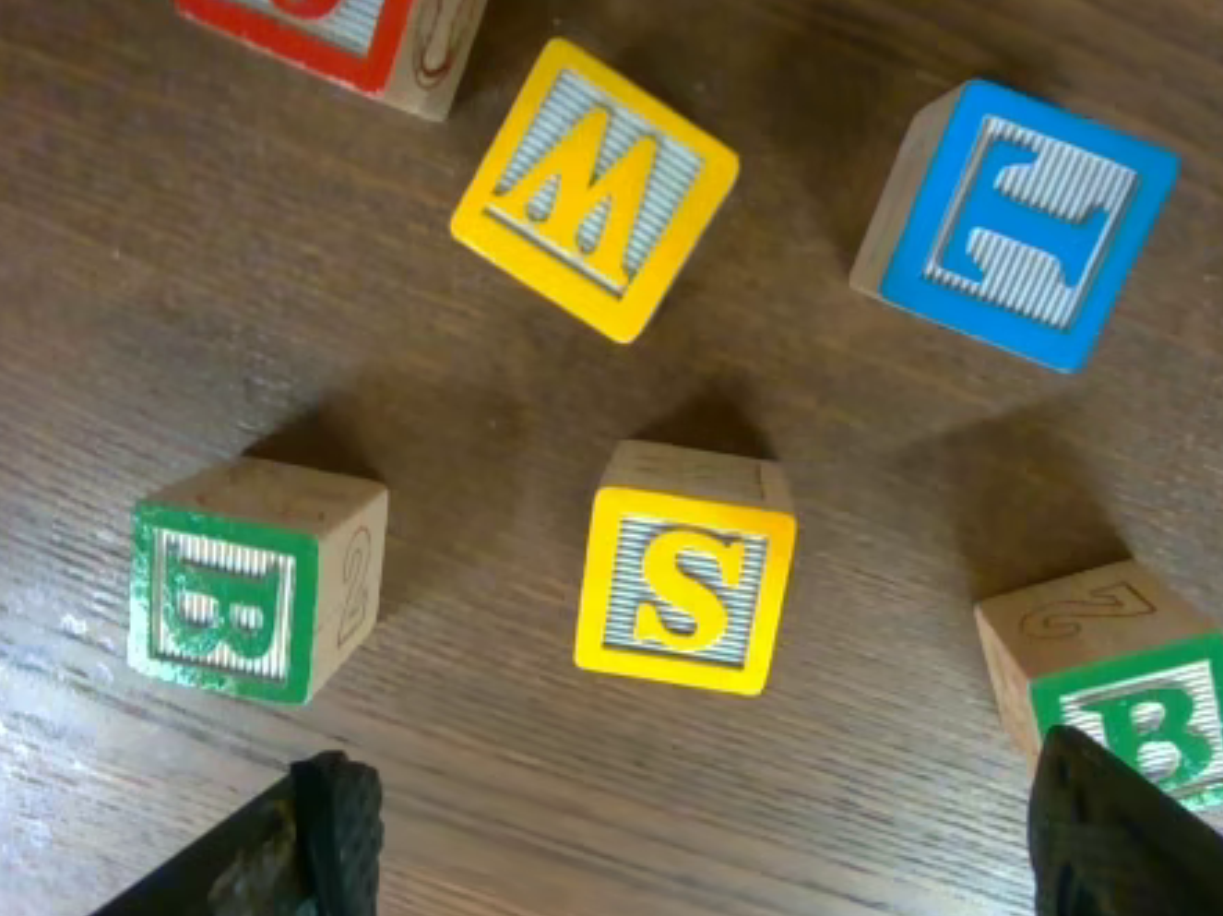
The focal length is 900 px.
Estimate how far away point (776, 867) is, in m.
0.183
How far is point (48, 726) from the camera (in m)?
0.185
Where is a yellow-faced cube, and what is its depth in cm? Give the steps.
Position in the image: (693, 507)
Opposite edges: (587, 552), (786, 582)
Size in pixels = √((786 − 587)² + (582 − 552)²) = 201 px
True size ≈ 3.0 cm
Distance = focal length × true size / size in pixels = 900 × 3.0 / 201 = 13.4 cm
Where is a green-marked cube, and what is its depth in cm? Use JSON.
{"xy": [1105, 654], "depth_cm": 13.7}
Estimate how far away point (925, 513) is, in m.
0.162
